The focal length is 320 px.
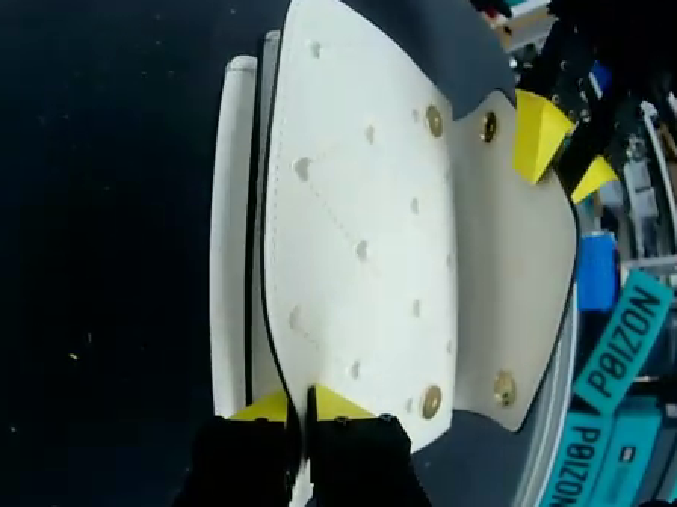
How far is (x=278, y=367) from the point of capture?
0.315 ft

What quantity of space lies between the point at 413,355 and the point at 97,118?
0.179 meters

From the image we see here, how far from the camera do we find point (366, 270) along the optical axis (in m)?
0.126

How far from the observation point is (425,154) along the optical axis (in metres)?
0.160

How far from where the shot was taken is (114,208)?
10.1cm

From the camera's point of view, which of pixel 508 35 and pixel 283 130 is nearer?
pixel 283 130

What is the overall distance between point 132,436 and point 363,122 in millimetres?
161

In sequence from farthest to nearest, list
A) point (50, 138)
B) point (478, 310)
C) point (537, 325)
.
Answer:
point (478, 310)
point (537, 325)
point (50, 138)

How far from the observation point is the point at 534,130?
0.110 metres

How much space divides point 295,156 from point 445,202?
10.4 cm

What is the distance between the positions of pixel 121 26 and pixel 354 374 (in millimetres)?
198

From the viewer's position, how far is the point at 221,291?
0.408ft

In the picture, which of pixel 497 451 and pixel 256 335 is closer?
pixel 256 335

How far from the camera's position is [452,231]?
0.582 feet

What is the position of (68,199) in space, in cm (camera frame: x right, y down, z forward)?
(-10.1, -2.2, 8.9)

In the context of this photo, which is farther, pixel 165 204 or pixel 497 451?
pixel 497 451

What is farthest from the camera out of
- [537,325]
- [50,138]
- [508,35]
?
[508,35]

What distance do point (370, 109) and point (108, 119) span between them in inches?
4.47

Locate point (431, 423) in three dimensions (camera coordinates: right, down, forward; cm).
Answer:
(5.5, 9.4, 15.8)

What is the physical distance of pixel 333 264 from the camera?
11.4cm

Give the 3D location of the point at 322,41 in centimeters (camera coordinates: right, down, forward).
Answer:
(-0.4, -8.6, 10.9)

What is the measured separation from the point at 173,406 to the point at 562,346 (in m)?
0.866

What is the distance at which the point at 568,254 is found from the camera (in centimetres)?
11.8
